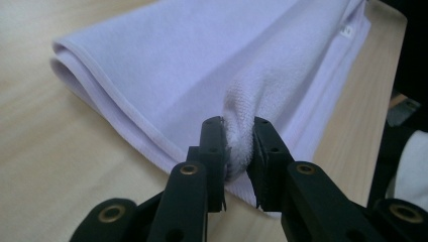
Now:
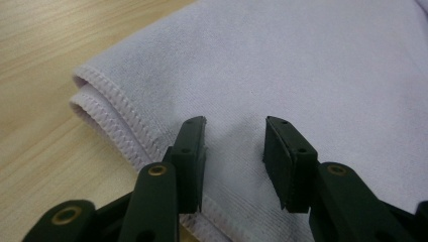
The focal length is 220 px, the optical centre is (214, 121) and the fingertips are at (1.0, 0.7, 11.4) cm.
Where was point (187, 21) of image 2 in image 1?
[142, 18]
